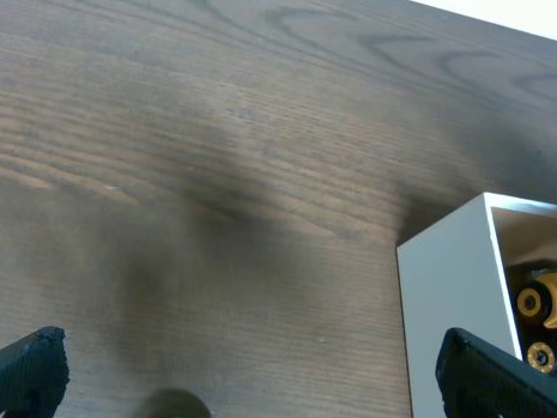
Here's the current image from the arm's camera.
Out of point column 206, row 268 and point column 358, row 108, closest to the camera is point column 206, row 268.
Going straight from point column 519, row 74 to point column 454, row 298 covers 38.5 cm.
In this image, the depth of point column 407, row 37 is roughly 47.6 cm.
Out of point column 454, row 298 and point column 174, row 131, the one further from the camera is point column 174, row 131.
